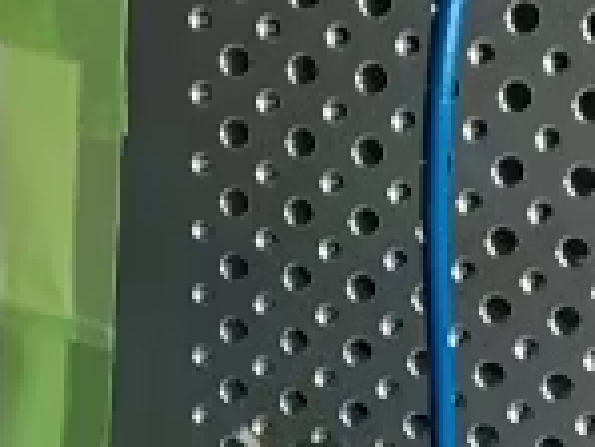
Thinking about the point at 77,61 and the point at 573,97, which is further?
the point at 77,61

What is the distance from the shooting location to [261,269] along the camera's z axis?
358mm

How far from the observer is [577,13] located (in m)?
0.306

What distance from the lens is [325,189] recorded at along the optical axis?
0.345 metres

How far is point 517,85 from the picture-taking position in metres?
0.319

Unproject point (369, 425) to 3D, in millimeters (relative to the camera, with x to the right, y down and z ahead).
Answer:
(21, 60, 358)

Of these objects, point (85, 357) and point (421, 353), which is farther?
point (85, 357)

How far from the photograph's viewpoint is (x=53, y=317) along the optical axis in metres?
0.389

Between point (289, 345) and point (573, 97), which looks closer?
point (573, 97)

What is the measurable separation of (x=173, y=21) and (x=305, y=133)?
0.047 m

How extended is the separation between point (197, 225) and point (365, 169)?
5.7cm

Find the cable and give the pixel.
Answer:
(445, 197)

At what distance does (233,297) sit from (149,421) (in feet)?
0.179

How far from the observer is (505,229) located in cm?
33.0

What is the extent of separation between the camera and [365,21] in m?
0.328

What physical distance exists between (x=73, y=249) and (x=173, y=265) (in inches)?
1.30

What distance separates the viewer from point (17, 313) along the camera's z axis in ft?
1.294

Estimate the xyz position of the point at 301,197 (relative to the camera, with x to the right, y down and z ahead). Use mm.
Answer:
(1, -7, 347)
